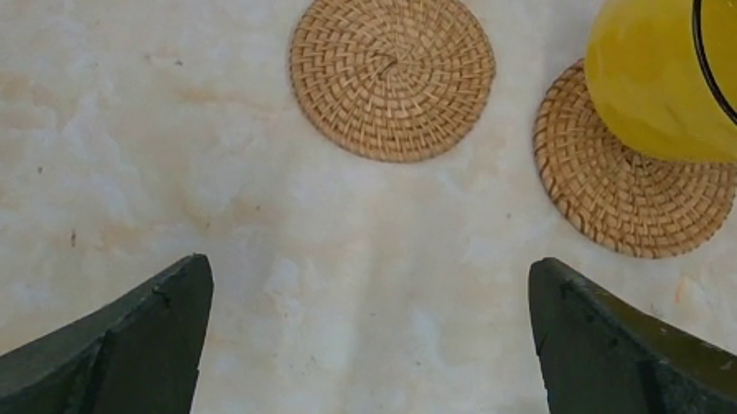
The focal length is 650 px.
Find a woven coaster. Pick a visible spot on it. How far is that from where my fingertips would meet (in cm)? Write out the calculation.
Where the fingertips would meet: pixel (370, 275), depth: about 14.9 cm
Woven coaster: pixel (393, 66), depth: about 30.8 cm
Ahead = object depth - fingertip depth = 30.8 - 14.9 = 15.9 cm
Right of the fingertips: about 1.2 cm
Down from the fingertips: about -7.9 cm
Straight-line distance = sqrt(ahead^2 + right^2 + down^2) = sqrt(15.9^2 + 1.2^2 + (-7.9)^2) = 17.8 cm
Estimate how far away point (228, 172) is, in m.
0.288
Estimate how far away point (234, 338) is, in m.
0.270
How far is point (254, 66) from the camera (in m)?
0.303
